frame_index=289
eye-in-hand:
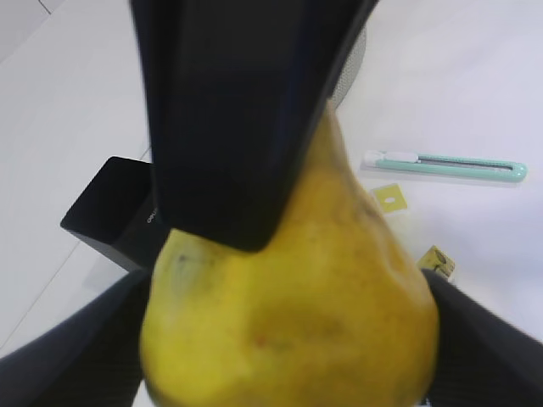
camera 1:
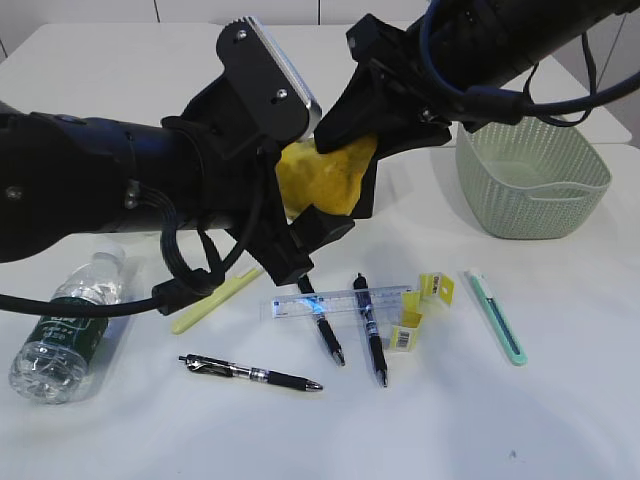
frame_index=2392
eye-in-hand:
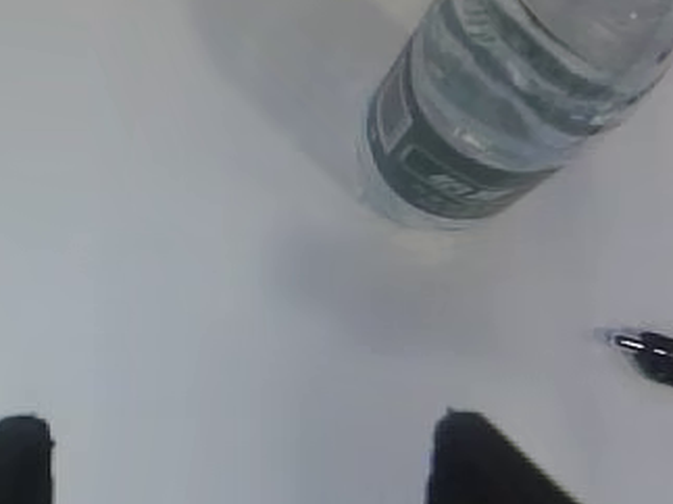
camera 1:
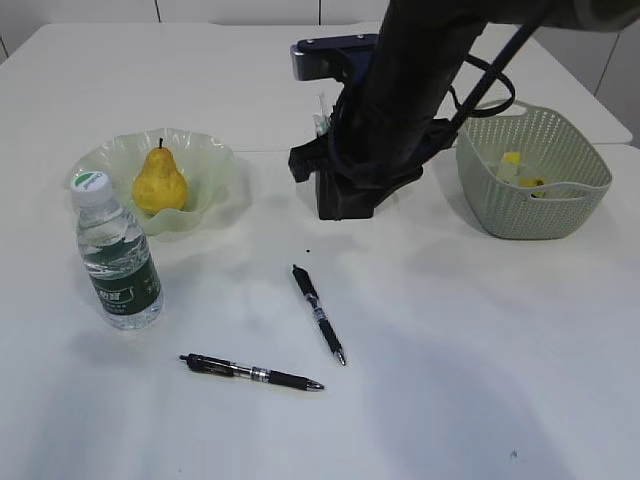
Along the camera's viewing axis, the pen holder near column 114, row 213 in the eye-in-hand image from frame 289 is 33.0 centimetres out.
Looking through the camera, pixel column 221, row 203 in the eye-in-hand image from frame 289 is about 7.4 centimetres away.
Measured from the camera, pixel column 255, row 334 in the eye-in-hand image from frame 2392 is 34.0 centimetres away.
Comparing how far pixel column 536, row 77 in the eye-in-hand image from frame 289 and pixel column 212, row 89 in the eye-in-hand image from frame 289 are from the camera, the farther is pixel column 536, row 77 in the eye-in-hand image from frame 289.
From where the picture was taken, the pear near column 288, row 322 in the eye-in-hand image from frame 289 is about 7.4 centimetres away.
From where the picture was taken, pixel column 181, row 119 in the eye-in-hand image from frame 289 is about 6.8 centimetres away.
